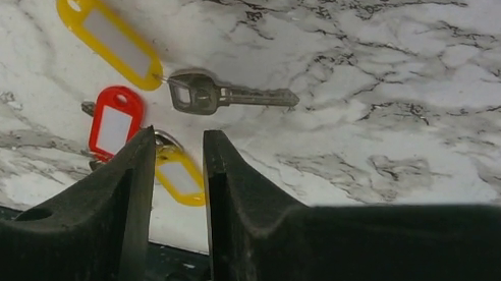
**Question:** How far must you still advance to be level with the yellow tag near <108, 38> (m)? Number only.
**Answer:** 0.024

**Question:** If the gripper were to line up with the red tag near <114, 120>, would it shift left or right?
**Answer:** left

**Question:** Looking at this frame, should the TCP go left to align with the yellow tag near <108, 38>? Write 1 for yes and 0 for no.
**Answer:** 1

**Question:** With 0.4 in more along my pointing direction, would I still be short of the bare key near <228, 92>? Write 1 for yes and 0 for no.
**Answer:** 1

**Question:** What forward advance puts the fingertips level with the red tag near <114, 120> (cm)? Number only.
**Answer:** 2.6

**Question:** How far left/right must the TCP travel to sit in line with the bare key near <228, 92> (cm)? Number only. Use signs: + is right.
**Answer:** 2.0

